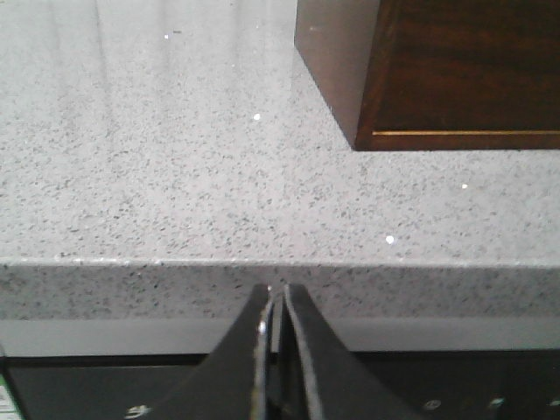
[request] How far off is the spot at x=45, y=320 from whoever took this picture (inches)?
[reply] About 7.4 inches
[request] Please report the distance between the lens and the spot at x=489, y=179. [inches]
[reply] About 9.4 inches
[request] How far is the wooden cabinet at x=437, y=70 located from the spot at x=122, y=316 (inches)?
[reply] About 8.4 inches
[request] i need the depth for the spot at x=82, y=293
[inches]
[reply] About 7.2 inches
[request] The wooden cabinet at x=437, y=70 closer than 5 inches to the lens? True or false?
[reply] False
